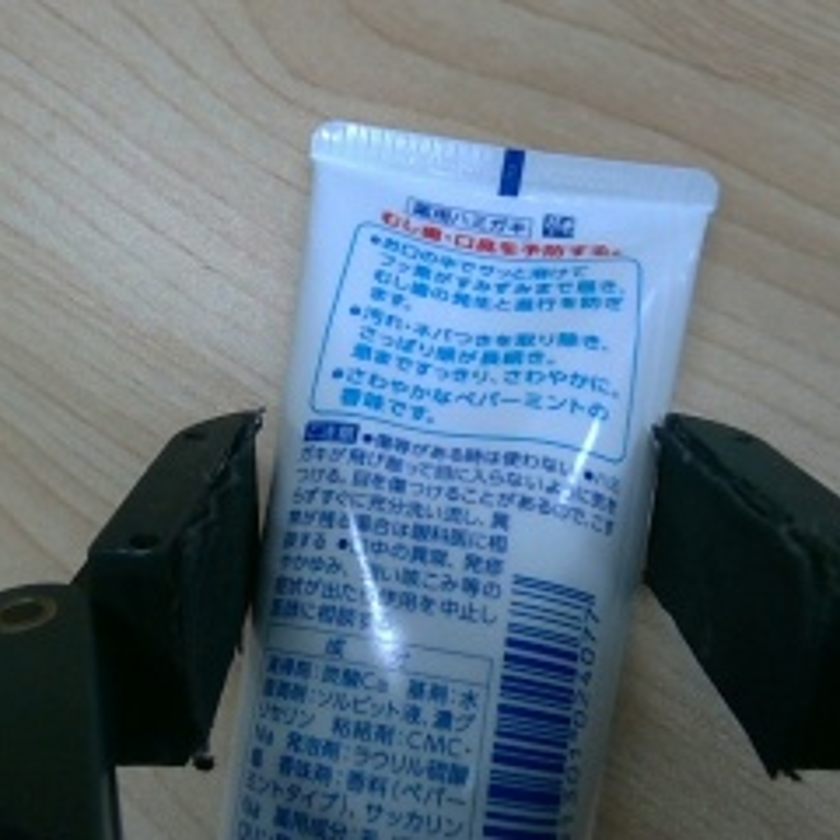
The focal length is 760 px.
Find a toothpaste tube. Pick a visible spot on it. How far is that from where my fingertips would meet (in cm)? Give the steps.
Where the fingertips would meet: pixel (451, 463), depth ≈ 11.2 cm
Toothpaste tube: pixel (502, 257), depth ≈ 9.3 cm
Forward = object depth - fingertip depth = 9.3 - 11.2 = -1.9 cm
Right of the fingertips ≈ 0.5 cm
Down from the fingertips ≈ -2.6 cm
Total distance = √(forward² + right² + down²) = √((-1.9)² + 0.5² + (-2.6)²) = 3.3 cm
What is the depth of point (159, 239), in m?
0.123
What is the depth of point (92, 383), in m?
0.119
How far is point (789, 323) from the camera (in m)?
0.117
